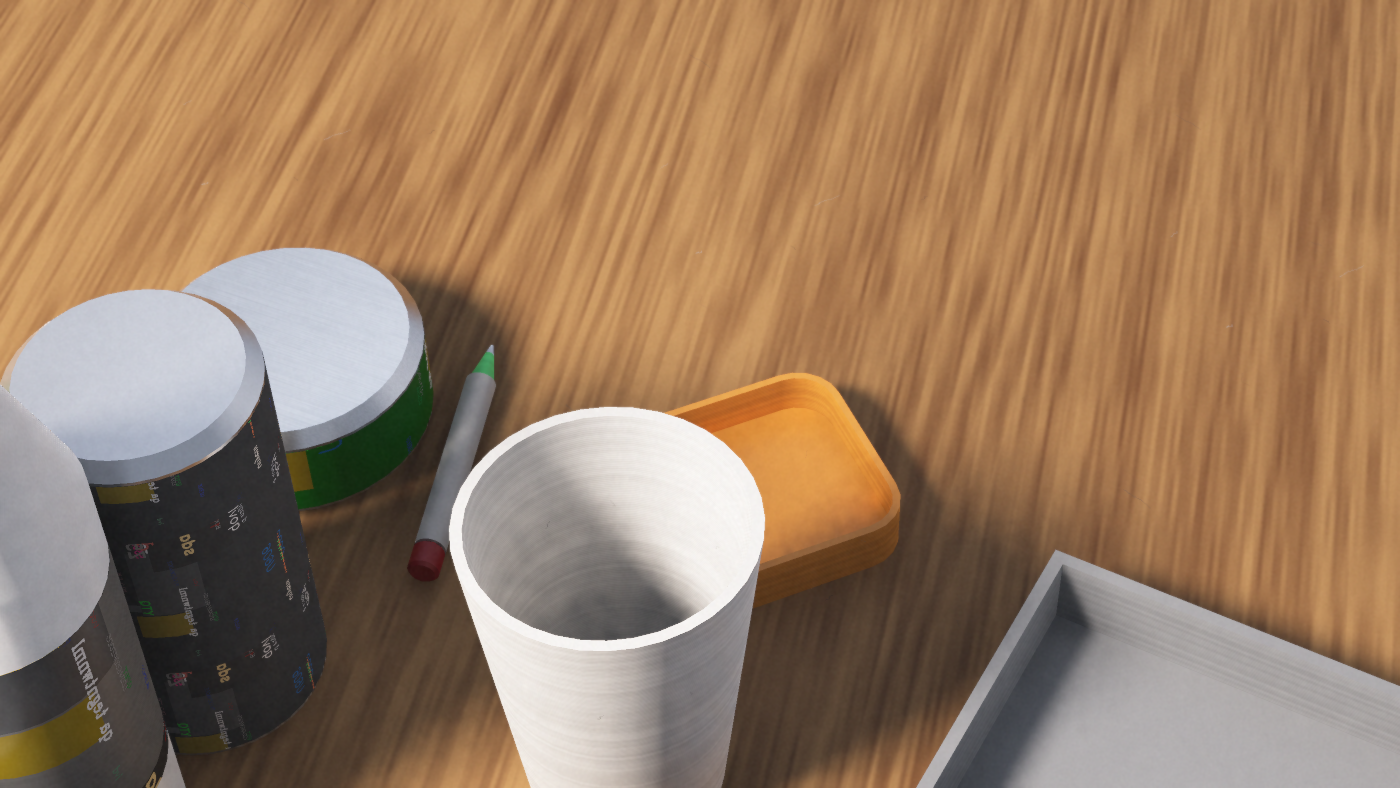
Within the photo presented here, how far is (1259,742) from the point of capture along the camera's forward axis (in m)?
0.668

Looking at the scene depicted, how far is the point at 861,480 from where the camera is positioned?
2.411ft

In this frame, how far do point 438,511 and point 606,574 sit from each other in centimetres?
8.6

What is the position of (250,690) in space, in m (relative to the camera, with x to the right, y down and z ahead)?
(-0.121, 0.079, 0.660)

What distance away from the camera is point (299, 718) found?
26.98 inches

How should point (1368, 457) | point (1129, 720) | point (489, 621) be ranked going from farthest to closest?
point (1368, 457), point (1129, 720), point (489, 621)

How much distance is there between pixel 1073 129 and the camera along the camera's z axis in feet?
2.767

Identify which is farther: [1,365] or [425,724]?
[1,365]

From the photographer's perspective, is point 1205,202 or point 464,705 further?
point 1205,202

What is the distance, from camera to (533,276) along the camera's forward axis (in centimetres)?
80.1

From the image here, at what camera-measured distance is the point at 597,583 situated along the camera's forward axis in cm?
65.7

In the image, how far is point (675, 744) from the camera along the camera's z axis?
2.014 feet

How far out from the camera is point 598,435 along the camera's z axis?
623 mm

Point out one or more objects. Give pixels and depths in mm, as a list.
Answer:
- pen (453,470): 733 mm
- cup (607,570): 655 mm

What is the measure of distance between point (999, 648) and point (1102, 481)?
0.306 feet

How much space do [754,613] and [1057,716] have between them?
0.300 feet

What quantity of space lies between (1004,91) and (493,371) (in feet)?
0.712

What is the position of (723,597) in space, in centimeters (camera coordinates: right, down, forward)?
(0.6, 4.8, 57.9)
